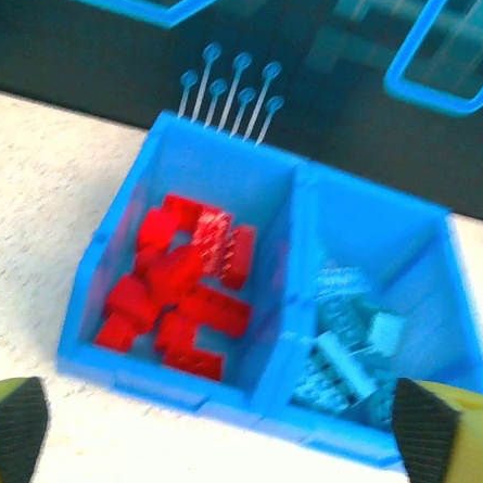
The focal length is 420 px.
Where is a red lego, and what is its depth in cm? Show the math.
Position in the image: (239, 250)
Endpoints: (223, 255), (251, 259)
Size in the image = √((251 − 223)² + (259 − 255)²) = 28 px
Real size ≈ 2.8 cm
Depth = focal length × real size ÷ size in the image = 420 × 2.8 ÷ 28 = 42.0 cm
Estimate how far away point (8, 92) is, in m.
0.549
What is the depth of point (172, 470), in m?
0.312
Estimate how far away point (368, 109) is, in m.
0.528
